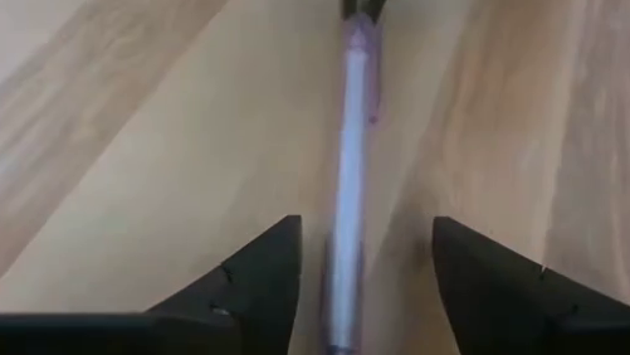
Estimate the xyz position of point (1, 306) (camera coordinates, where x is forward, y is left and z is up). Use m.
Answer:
(0.105, 0.078, -0.032)

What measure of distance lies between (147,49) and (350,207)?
0.300ft

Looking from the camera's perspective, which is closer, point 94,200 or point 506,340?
point 506,340

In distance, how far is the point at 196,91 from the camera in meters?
0.136

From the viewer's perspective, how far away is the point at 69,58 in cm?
14.1

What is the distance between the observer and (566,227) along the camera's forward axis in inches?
4.58

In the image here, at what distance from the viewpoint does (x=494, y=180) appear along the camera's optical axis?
123mm

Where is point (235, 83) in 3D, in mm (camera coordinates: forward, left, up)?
(137, 27, 32)

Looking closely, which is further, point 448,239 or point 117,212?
point 117,212

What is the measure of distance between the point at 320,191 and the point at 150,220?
48 mm

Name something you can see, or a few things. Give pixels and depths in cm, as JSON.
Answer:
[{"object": "thin translucent pink pen", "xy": [352, 171], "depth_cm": 12.1}]

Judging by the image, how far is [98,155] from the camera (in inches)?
4.89

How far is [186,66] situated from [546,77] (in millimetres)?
128

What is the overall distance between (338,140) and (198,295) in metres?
0.075

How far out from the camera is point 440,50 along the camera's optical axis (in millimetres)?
146

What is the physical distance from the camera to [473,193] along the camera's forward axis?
121 millimetres

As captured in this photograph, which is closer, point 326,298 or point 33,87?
point 326,298

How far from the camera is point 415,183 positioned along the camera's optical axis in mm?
122
